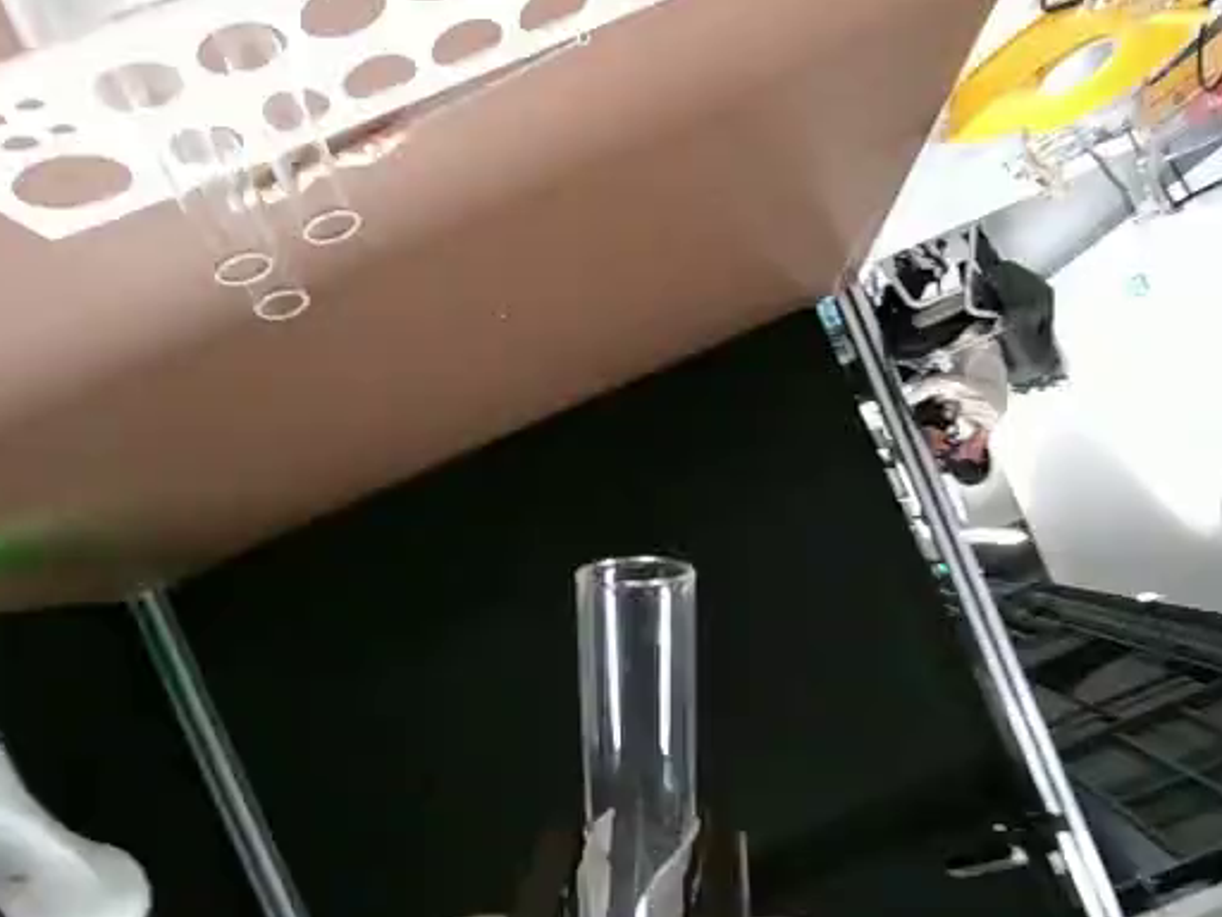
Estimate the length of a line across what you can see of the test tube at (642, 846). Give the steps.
Physical size ≈ 1.6 cm
Edge pixels: (588, 847), (691, 846)
Size in pixels = √((691 − 588)² + (847 − 846)²) = 103 px
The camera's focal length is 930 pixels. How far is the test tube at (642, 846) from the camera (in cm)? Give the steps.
Distance = focal length × physical size / size in pixels = 930 × 1.6 / 103 = 14.4 cm
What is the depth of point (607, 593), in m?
0.14
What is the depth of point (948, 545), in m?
1.34
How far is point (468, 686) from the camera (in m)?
1.42
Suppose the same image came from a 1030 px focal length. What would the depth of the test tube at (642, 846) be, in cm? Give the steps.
Distance = focal length × physical size / size in pixels = 1030 × 1.6 / 103 = 16.0 cm
